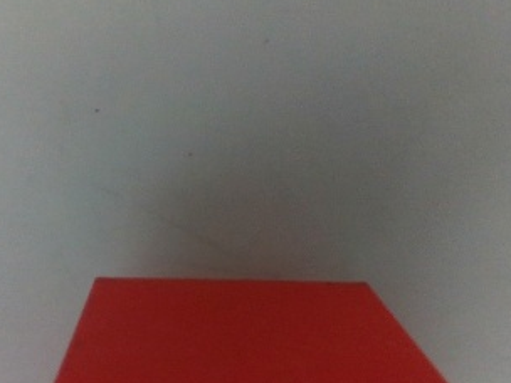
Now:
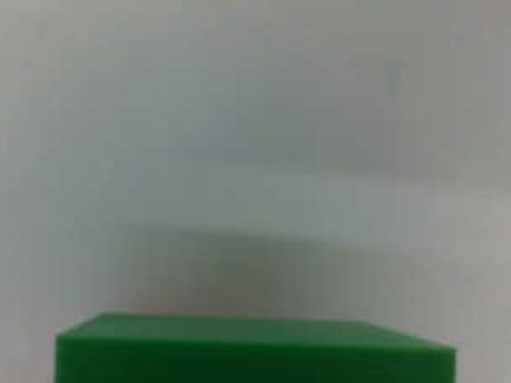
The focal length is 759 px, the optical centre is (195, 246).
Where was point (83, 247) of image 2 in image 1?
[20, 69]
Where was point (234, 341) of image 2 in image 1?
moved
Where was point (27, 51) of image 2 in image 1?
out of view
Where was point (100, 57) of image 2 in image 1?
out of view
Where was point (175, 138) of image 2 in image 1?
out of view
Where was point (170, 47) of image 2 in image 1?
out of view
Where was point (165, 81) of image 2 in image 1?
out of view
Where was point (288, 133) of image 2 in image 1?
out of view
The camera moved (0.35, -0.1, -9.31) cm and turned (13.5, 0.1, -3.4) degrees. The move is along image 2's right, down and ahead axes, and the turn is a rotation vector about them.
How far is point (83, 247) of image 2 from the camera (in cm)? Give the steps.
Match in image 1: (20, 69)
Lens distortion: small
Without the rotation = (20, 69) rotated by (-13.5, -0.1, 3.4) degrees = (29, 241)
Shift in x = 29 - 83 = -54 px
Pixels from centre = 29 - 195 = -166 px
Depth = (focal length · move right - pixels from centre · move ahead) / shift = (759 · 0.35 - (-166) · (-9.31)) / (-54) = (265.65 - 1545.46) / (-54) = -1279.81 / (-54) = 23.7 cm
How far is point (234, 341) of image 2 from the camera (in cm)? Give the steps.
Match in image 1: it moved, so can't triangulate
Estimated depth ≈ 11.0 cm
